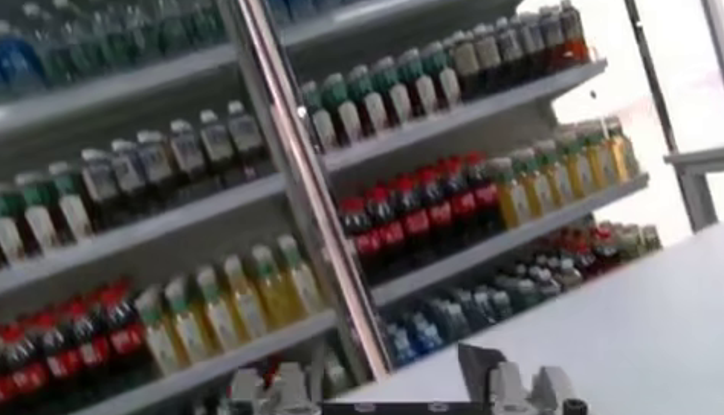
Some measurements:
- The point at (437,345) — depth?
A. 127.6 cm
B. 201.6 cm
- A.
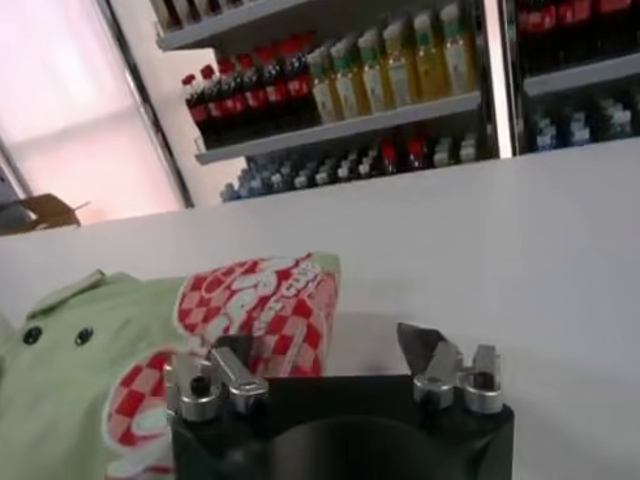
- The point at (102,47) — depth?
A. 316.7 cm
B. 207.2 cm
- B.
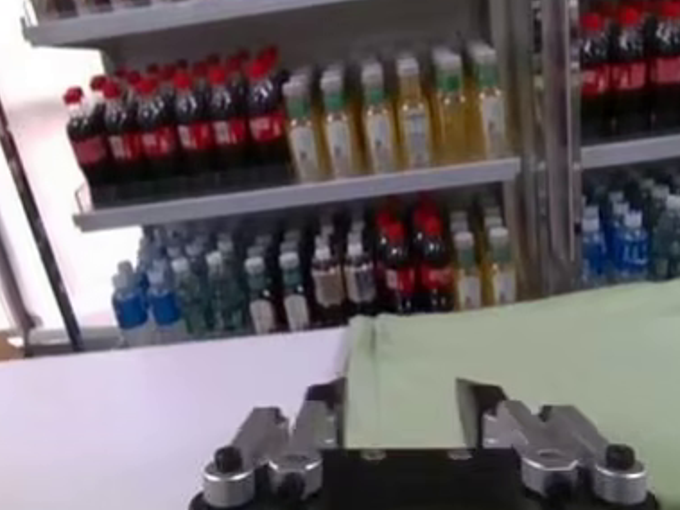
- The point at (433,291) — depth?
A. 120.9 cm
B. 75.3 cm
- A.
